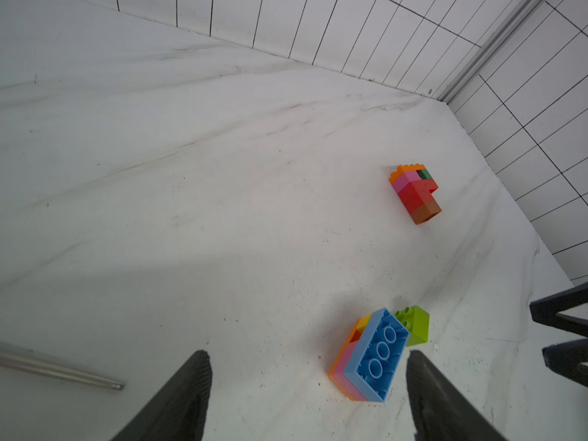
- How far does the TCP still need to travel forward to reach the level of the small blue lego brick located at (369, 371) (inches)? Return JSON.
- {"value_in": 2.5}
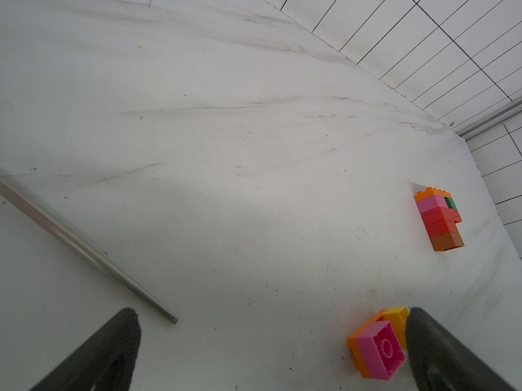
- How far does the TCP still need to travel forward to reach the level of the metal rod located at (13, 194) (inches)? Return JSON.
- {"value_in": 2.6}
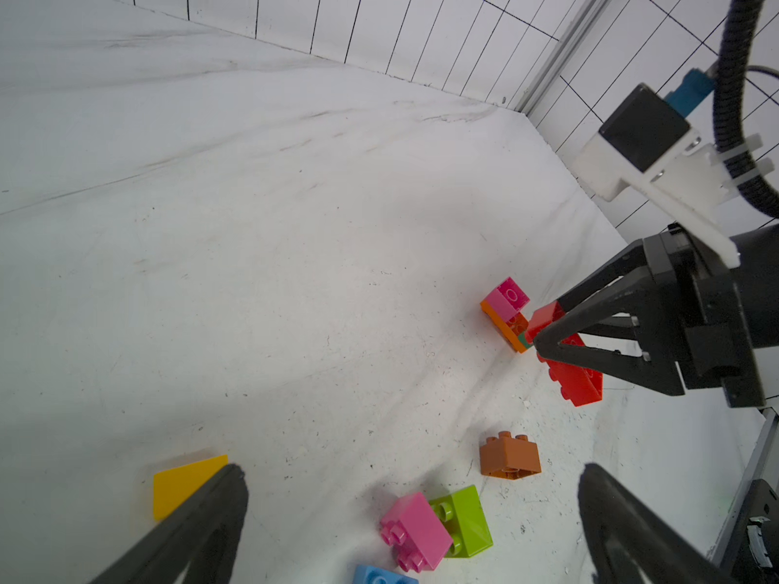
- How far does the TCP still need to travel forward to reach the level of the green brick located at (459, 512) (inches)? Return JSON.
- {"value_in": 2.3}
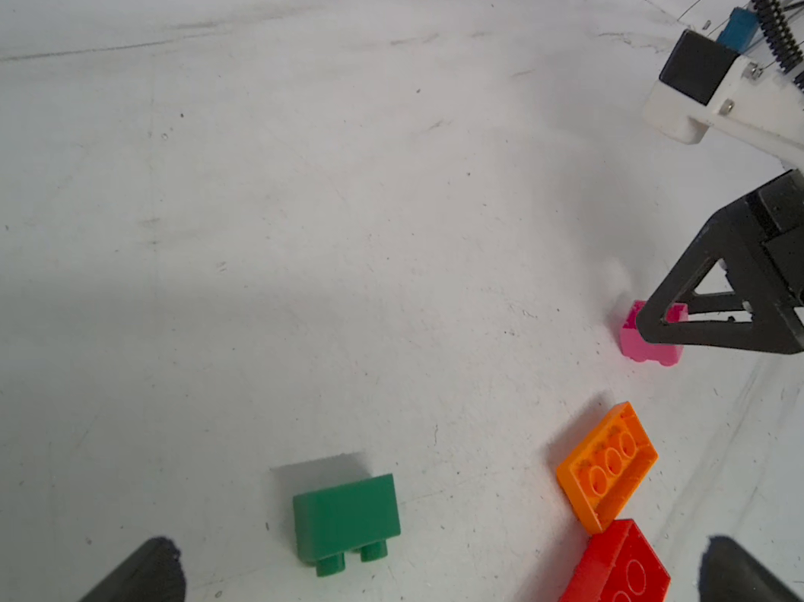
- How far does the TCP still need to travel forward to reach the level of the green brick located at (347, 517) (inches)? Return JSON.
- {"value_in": 2.1}
